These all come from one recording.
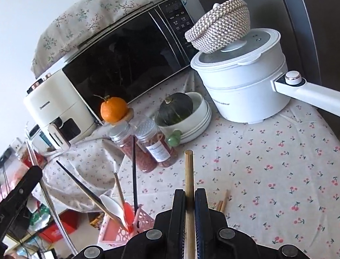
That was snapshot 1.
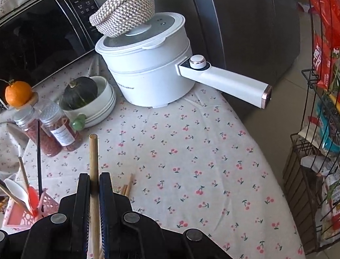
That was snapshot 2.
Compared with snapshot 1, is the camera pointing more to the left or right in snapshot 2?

right

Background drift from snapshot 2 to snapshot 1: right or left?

right

